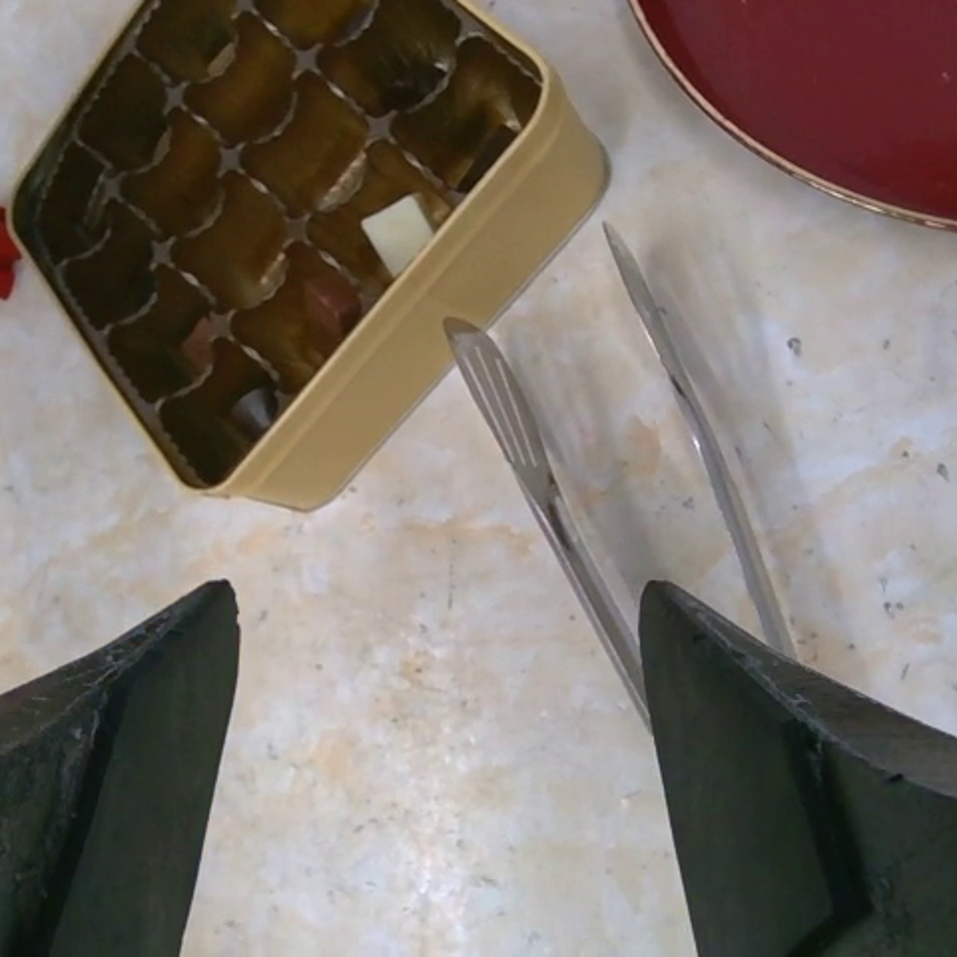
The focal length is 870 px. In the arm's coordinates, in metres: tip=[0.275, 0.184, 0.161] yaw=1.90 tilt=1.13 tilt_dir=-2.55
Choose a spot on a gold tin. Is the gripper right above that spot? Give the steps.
Gold tin: at (272, 114)
Spot straight below the gripper: (662, 626)
Gap right in the picture ≈ -0.118 m
Gap up in the picture ≈ 0.182 m
Picture right, in the arm's axes = (cos(yaw), sin(yaw)) = (cos(1.90), sin(1.90)) = (-0.323, 0.946)
Picture up, in the arm's axes = (-sin(yaw), cos(yaw)) = (-0.946, -0.323)
Move = gap right · picture right + gap up · picture up = -0.118 · (-0.323, 0.946) + 0.182 · (-0.946, -0.323) = (-0.134, -0.170) m
Goal = tip + move = (0.275, 0.184) + (-0.134, -0.170) = (0.141, 0.014) m
Distance to move = √((-0.134)² + (-0.170)²) = 0.216 m
Lined up (within 0.02 m)? 0.216 ≥ 0.02, so no
